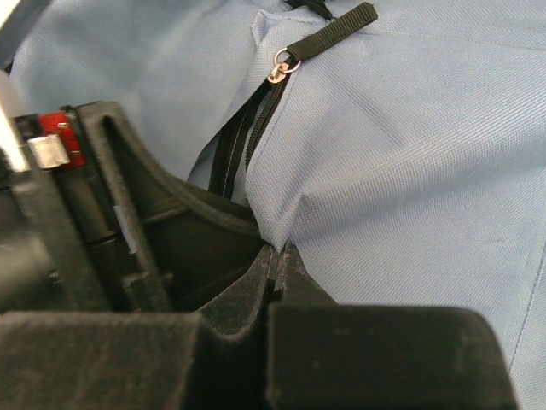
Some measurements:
hey which is further back, point (409, 237) or point (502, 125)
[a] point (502, 125)
[b] point (409, 237)
b
How much farther into the scene does point (329, 152) lie than point (112, 131)?
[a] 7 cm
[b] 5 cm
b
Tell me the distance between the camera and point (427, 297).
[a] 47 cm
[b] 19 cm
[c] 30 cm
b
